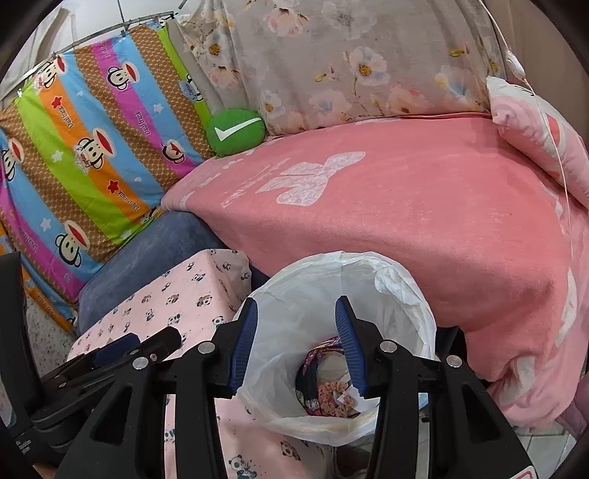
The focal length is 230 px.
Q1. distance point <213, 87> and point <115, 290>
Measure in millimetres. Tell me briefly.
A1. Point <213, 87> and point <115, 290> are 1204mm apart.

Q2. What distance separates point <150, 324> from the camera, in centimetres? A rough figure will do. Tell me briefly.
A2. In this image, the depth of point <150, 324> is roughly 39cm.

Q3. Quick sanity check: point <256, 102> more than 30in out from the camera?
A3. Yes.

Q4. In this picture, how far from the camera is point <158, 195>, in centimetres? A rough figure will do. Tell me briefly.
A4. Relative to the camera, point <158, 195> sits at a depth of 106cm.

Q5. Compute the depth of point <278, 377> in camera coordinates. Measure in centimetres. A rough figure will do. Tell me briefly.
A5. The distance between the lens and point <278, 377> is 32cm.

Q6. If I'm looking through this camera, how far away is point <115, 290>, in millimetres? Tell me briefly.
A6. The camera sees point <115, 290> at a depth of 640mm.

